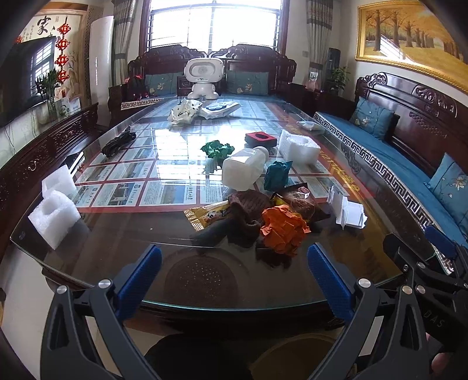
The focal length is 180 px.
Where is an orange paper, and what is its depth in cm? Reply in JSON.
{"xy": [285, 229], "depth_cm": 20.1}
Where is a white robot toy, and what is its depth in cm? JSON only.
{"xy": [205, 72], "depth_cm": 95.1}
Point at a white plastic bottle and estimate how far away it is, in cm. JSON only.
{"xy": [242, 168], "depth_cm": 28.1}
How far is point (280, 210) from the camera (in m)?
0.211
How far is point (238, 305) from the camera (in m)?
0.166
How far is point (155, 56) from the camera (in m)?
1.656
